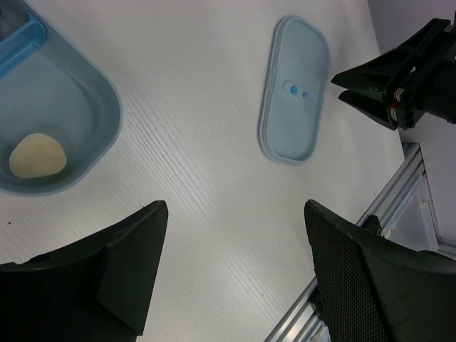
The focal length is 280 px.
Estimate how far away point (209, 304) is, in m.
0.317
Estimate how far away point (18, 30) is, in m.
0.176
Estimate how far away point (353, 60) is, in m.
0.435
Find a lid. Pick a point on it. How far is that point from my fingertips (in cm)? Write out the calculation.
Where the fingertips would meet: pixel (233, 207), depth ≈ 14.9 cm
Lid: pixel (298, 70), depth ≈ 36.1 cm
Forward = object depth − fingertip depth = 36.1 − 14.9 = 21.2 cm
Right of the fingertips ≈ 8.6 cm
Down from the fingertips ≈ -15.0 cm
Total distance = √(forward² + right² + down²) = √(21.2² + 8.6² + (-15.0)²) = 27.4 cm
